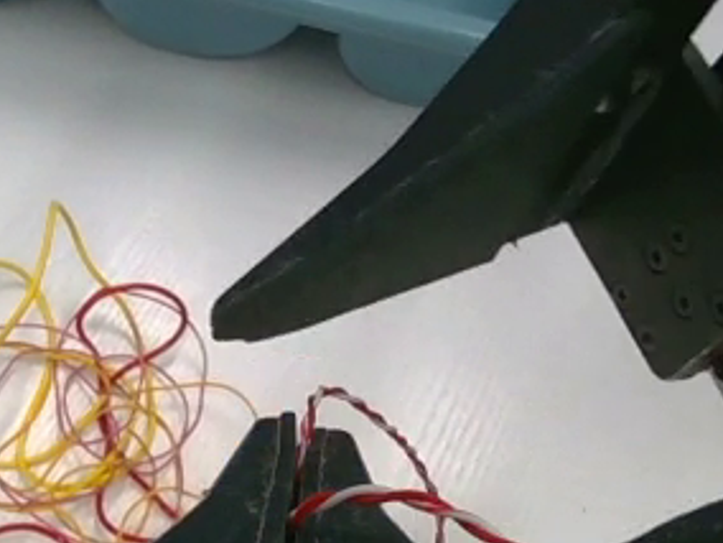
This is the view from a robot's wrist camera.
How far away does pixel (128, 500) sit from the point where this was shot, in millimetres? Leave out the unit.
404

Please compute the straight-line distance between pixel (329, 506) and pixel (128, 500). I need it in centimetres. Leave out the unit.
32.0

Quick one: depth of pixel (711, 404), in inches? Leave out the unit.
20.7

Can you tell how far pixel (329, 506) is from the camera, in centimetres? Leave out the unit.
10.5

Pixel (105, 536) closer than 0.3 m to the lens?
No

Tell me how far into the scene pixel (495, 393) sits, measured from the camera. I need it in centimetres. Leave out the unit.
48.5

